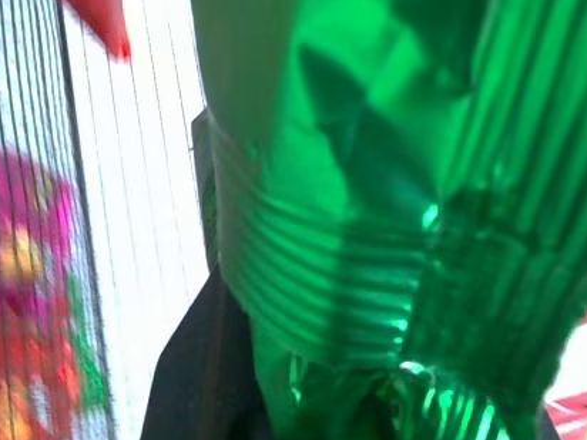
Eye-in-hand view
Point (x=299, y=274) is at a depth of 56 millimetres.
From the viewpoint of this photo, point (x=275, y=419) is 62 millimetres away.
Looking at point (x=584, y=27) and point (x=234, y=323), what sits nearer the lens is point (x=584, y=27).
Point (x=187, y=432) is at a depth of 60 millimetres.
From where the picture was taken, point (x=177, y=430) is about 60 millimetres away.
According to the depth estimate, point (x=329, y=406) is 59 millimetres from the camera.
